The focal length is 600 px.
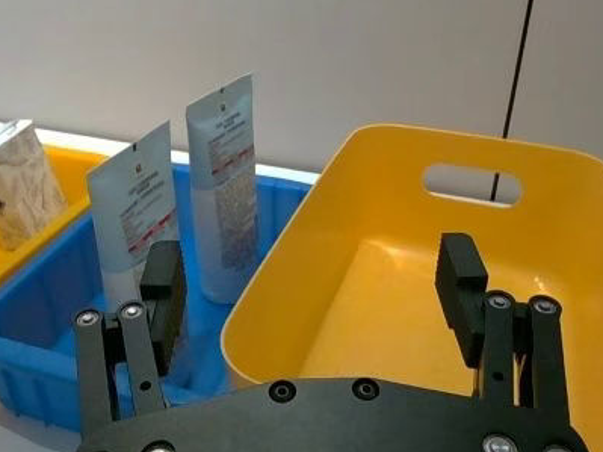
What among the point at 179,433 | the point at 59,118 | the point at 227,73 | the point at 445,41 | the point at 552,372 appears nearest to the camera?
the point at 179,433

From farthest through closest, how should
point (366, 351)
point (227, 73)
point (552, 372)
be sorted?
point (227, 73) > point (366, 351) > point (552, 372)

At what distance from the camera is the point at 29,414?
1.278 feet

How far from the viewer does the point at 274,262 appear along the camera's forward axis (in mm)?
346

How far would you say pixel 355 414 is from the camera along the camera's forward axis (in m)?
0.12

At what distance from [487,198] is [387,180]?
0.18 meters

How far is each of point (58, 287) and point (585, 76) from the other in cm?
49.4

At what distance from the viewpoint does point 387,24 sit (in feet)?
1.88

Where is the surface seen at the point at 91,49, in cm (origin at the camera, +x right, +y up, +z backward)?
(-24.7, 20.8, -68.0)

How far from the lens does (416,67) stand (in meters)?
0.59

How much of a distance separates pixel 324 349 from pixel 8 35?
55.7 centimetres

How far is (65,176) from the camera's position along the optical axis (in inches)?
21.87

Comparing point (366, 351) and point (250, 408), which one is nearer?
point (250, 408)

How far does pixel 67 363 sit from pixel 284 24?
16.04 inches

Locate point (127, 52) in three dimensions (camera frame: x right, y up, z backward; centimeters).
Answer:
(-20.1, 20.1, -67.0)

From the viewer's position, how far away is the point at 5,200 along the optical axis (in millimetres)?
491

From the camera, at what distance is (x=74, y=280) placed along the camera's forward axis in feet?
1.46

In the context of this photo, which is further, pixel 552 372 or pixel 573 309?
pixel 573 309

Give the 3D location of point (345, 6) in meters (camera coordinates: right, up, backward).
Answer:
(0.043, 0.217, -0.576)

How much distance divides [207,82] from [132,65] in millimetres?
95

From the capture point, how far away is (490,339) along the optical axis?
153mm

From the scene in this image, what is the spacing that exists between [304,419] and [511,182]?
1.841ft
